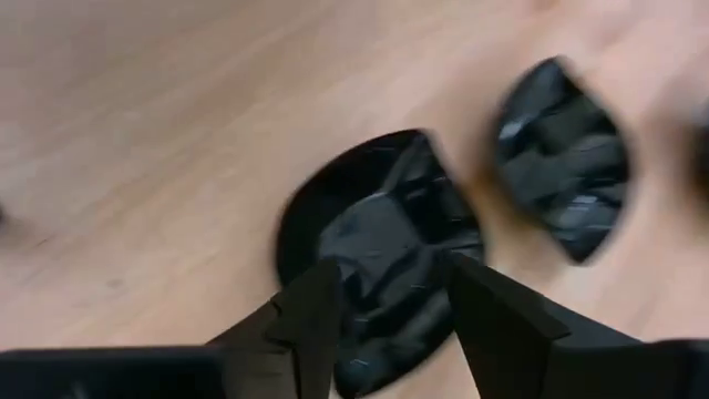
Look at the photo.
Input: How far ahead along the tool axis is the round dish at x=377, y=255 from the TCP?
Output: approx. 3.8 centimeters
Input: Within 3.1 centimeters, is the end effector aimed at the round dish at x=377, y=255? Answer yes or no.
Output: yes
